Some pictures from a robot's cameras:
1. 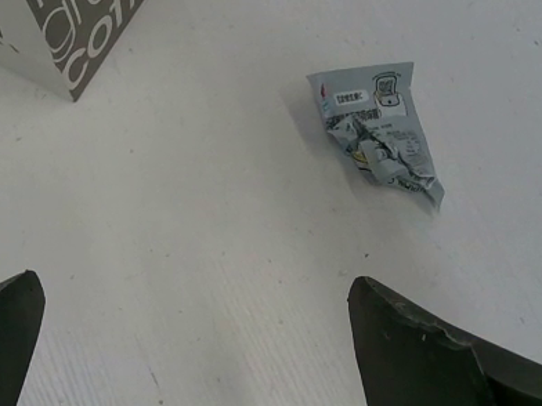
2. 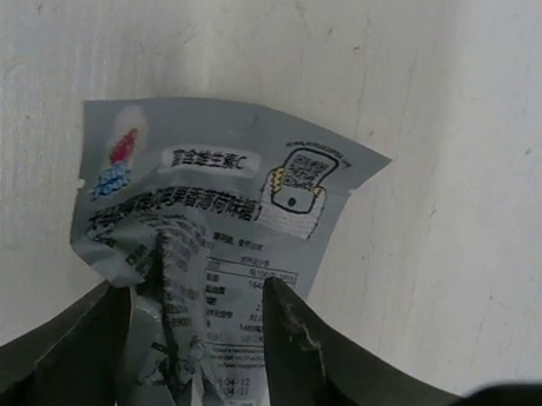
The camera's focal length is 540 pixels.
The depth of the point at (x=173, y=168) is 13.6 cm.
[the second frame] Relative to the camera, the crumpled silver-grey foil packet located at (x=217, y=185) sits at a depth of 14.9 cm.
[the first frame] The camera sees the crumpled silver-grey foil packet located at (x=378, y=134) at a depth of 32.6 cm.
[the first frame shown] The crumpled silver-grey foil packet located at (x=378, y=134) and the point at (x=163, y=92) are 13.8 cm apart.
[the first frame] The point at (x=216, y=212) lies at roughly 33.4 cm from the camera.
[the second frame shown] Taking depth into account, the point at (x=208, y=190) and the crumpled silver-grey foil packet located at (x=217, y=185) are 0.3 cm apart.
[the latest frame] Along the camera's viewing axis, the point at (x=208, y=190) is 14.8 cm out.
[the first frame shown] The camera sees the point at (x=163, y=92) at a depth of 35.1 cm.
